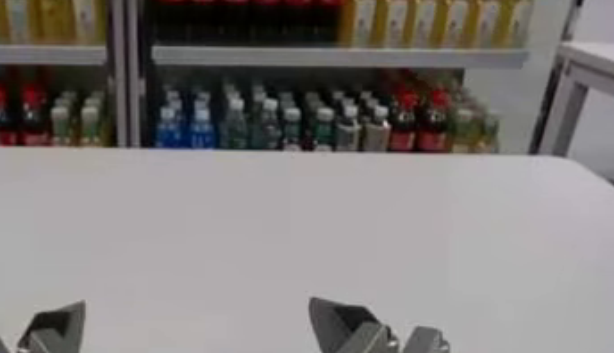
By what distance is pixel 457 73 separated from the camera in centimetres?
184.8

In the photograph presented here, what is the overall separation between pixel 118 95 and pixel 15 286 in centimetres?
94.4

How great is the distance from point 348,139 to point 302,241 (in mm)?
1043

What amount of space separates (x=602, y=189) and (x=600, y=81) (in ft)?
2.394

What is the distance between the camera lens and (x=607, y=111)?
2469 millimetres

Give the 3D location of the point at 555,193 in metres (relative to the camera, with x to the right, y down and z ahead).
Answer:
(0.220, 0.017, 0.573)

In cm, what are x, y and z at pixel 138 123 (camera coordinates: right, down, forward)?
(-36.6, -11.4, 125.4)

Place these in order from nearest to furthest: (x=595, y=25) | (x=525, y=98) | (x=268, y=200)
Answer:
(x=268, y=200)
(x=525, y=98)
(x=595, y=25)

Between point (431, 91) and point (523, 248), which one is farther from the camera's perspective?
point (431, 91)

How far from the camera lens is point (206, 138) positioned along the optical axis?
1397 millimetres

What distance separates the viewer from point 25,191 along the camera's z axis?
1.489 ft

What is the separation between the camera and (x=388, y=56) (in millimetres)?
1408

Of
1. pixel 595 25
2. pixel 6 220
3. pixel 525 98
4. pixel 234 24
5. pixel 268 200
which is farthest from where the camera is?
pixel 595 25

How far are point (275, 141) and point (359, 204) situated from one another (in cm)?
95.4

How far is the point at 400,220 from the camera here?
0.487m

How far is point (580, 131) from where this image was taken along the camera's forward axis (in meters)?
2.479

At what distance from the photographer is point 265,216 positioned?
464mm

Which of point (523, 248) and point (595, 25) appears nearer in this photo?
point (523, 248)

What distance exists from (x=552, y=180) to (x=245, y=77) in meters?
1.116

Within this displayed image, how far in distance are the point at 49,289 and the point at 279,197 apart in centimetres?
21.5

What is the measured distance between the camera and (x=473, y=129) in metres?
1.546

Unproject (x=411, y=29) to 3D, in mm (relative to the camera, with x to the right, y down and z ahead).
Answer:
(229, -333, 1439)

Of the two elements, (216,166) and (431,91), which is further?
(431,91)
